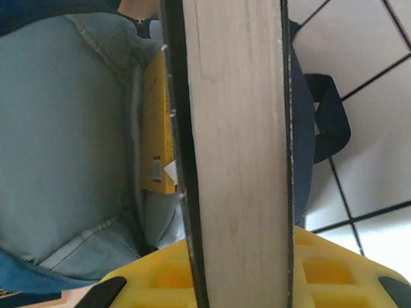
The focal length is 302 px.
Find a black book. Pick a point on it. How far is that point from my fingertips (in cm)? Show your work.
Where the fingertips would meet: at (250, 244), depth ≈ 9.3 cm
Black book: at (233, 101), depth ≈ 5.2 cm
Forward = object depth − fingertip depth = 5.2 − 9.3 = -4.1 cm
Right of the fingertips ≈ -0.4 cm
Down from the fingertips ≈ -4.0 cm
Distance = √(forward² + right² + down²) = √((-4.1)² + (-0.4)² + (-4.0)²) = 5.7 cm
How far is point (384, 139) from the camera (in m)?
0.23
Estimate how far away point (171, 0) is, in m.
0.05
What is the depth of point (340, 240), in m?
0.26
